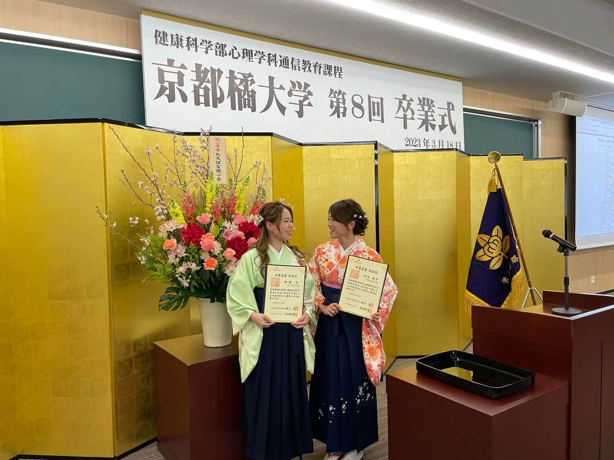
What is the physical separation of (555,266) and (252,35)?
4281mm

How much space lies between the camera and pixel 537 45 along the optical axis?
428cm

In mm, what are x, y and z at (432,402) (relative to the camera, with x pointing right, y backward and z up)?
(469, -1635, -645)

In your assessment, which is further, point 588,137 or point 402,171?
point 588,137

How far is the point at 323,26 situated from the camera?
12.4 ft

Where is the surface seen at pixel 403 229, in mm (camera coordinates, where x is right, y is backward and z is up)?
(902, -4109, 8)

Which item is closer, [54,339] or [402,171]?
[54,339]

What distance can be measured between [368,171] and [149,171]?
5.47 ft

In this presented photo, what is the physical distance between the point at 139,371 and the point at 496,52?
440cm

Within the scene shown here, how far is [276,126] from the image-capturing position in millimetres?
3945

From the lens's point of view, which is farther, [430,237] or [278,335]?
[430,237]

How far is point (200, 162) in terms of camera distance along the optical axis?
9.18 feet

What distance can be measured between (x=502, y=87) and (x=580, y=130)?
190 centimetres

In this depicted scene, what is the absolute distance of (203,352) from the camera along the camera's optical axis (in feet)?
7.81

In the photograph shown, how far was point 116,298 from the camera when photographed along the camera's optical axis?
2566 millimetres

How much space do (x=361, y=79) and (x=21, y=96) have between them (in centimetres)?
298

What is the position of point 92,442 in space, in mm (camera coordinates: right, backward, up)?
(-1237, -2535, -1230)

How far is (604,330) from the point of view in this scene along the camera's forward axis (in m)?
1.94

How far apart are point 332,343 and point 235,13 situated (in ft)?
8.69

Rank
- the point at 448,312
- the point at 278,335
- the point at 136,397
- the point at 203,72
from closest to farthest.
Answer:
the point at 278,335
the point at 136,397
the point at 203,72
the point at 448,312

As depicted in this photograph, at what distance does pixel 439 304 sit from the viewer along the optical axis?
4.16 m

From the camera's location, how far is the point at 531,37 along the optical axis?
4.10 metres

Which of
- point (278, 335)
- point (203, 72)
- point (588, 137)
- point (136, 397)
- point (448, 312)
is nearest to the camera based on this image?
point (278, 335)
